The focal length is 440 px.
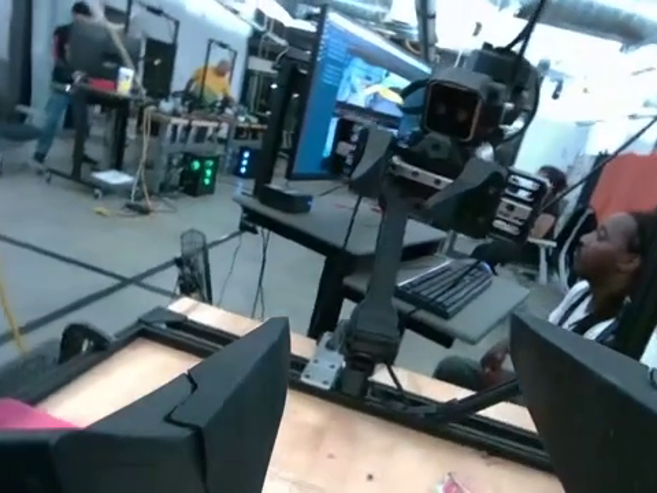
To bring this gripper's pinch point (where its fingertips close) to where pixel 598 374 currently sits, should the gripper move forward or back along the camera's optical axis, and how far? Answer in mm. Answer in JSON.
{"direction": "back", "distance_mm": 39}

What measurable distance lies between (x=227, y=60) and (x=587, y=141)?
13.725 feet

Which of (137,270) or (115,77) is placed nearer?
(137,270)

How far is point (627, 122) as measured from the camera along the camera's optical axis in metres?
4.462

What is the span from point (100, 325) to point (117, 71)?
2.563 metres

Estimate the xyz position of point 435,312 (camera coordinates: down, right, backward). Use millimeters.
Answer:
(150, 244, -989)

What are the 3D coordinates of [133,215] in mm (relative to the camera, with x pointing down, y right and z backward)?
(-265, -1666, -3915)

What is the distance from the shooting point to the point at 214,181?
5.149m

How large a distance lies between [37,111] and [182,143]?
1.336 m

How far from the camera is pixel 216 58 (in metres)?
5.248

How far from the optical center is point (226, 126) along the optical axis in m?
5.354

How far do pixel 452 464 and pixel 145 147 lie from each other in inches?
173.97

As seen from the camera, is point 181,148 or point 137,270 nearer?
point 137,270

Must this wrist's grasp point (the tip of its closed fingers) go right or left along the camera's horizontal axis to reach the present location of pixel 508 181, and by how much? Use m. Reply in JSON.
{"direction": "right", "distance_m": 0.118}

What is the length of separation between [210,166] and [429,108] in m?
4.937

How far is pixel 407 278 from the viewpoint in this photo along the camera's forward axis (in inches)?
43.66

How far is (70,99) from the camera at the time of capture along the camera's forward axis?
13.102 feet

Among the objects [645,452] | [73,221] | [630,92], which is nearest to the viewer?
[645,452]

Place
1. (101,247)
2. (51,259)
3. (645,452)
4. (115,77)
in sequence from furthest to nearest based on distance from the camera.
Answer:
(115,77), (101,247), (51,259), (645,452)

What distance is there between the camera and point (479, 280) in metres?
1.273

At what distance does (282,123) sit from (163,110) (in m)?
3.865

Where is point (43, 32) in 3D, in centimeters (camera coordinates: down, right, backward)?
(-204.0, -270.6, -438.9)

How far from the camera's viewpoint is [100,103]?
3954mm

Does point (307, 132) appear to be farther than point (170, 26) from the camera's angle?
No

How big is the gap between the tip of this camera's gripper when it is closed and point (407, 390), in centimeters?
70.9

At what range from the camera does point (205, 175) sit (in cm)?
503.3

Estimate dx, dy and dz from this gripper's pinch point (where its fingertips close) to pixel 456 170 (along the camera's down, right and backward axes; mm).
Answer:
(-81, 85, -240)
